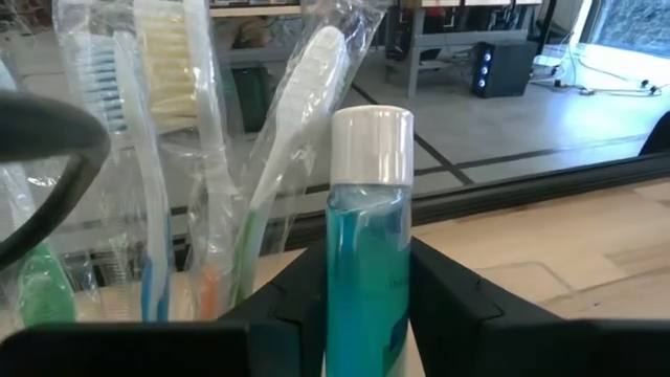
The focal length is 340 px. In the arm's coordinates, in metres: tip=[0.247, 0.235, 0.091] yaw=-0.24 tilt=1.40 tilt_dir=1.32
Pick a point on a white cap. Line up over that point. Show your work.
White cap: at (372, 148)
Where the gripper would land: (368, 250)
Error right in the picture ≈ -0.003 m
Error up in the picture ≈ -0.010 m, after correcting for the viewing angle (in raw pixels, the point is above the landing spot)
Picture right, in the arm's axes = (cos(yaw), sin(yaw)) = (cos(-0.24), sin(-0.24)) = (0.971, -0.238)
Picture up, in the arm's axes = (-sin(yaw), cos(yaw)) = (0.238, 0.971)
Move = error right × picture right + error up × picture up = -0.003 × (0.971, -0.238) + (-0.010) × (0.238, 0.971) = (-0.005, -0.009) m
Target = tip + move = (0.247, 0.235) + (-0.005, -0.009) = (0.242, 0.226) m
Distance to move = √((-0.005)² + (-0.009)²) = 0.010 m
Already lined up (within 0.02 m)? 0.010 < 0.02, so yes
